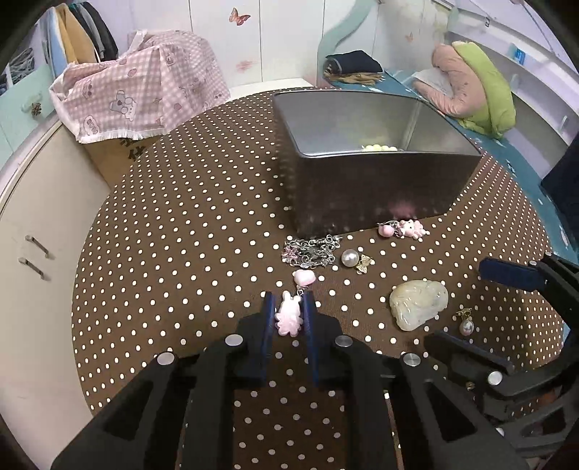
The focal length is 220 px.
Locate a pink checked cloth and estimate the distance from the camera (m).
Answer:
(144,94), 0.475 m

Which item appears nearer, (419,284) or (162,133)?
(419,284)

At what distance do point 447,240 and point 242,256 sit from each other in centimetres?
16.5

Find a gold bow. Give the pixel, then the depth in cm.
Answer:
(350, 259), 14.0 cm

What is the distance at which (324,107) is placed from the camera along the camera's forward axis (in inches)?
6.47

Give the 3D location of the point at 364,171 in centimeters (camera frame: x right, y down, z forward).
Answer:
(4.0, -3.8, 11.1)

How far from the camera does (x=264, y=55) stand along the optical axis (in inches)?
41.62

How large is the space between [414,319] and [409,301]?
0.01 meters

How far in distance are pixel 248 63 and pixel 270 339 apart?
1.57 metres

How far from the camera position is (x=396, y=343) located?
11.6cm

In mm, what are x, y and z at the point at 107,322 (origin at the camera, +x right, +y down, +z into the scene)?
(-141, 61, 120)

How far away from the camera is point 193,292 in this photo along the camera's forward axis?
137mm

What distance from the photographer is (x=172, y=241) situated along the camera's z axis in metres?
0.16

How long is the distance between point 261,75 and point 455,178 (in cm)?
153.2

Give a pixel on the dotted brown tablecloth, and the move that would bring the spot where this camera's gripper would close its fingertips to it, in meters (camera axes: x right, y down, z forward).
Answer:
[180,235], offset (-0.086, -0.040, 0.031)

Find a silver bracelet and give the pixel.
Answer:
(311, 251)

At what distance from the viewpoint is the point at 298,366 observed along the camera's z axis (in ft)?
0.37

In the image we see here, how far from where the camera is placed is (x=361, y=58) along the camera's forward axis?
1002mm

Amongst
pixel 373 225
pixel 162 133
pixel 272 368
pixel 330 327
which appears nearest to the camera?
pixel 330 327

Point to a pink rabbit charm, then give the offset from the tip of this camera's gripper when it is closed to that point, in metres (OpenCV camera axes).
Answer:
(288, 316), offset (-0.001, 0.007, -0.008)

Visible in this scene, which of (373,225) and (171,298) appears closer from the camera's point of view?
(171,298)

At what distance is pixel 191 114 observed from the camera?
2.008 feet

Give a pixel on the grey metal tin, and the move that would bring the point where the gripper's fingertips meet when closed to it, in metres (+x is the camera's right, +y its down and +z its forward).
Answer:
(380, 188), offset (0.054, -0.067, -0.006)
